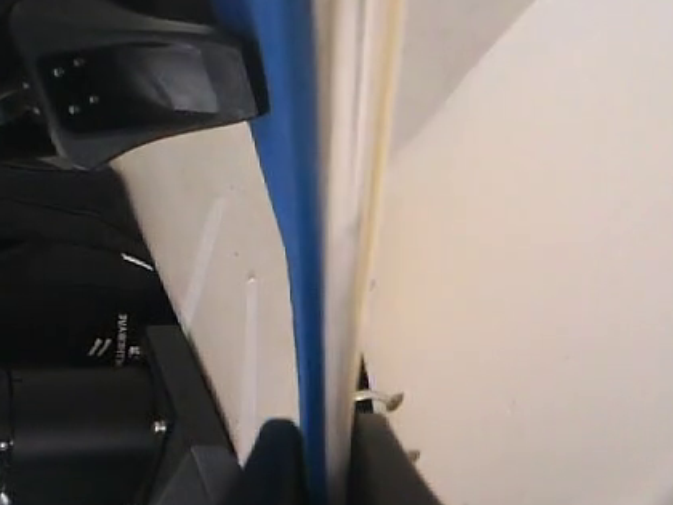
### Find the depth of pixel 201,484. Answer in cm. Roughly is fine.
45

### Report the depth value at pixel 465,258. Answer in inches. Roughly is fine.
12

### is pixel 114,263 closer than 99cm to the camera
Yes.

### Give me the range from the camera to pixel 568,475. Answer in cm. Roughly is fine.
26

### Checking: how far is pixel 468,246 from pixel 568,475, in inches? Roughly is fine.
4

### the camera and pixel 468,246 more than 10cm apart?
Yes.

